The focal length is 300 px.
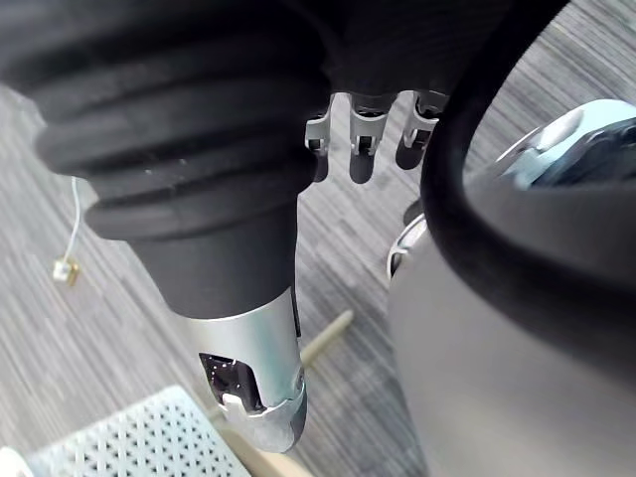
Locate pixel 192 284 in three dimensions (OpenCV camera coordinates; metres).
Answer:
(-0.025, 0.007, 0.064)

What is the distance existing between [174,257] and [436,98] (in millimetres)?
108

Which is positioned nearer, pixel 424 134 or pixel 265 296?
pixel 265 296

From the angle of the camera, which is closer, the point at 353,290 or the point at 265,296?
the point at 265,296

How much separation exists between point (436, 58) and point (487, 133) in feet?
1.87

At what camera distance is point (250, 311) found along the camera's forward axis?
7.2 centimetres

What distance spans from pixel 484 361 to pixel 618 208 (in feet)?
0.20

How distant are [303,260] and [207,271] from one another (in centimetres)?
65.0

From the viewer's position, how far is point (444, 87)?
0.08m

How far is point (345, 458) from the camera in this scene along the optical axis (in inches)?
28.08

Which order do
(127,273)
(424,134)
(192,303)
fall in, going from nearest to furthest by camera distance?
(192,303) → (424,134) → (127,273)

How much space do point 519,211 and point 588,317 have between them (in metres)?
0.04

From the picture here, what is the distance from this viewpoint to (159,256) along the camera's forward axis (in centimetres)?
6.2

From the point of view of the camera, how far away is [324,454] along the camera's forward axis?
0.74m

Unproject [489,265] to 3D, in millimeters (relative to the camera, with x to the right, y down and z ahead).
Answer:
(54, 5, 91)

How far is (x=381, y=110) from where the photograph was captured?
0.443ft

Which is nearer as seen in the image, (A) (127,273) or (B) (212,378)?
(B) (212,378)

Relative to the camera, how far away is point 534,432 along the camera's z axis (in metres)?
0.09

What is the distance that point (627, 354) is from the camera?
75mm

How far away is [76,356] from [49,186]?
70.0 cm

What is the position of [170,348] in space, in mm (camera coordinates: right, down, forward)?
(-443, 312, 954)

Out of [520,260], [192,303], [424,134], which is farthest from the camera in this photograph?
[424,134]

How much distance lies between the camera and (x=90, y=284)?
112.8 cm
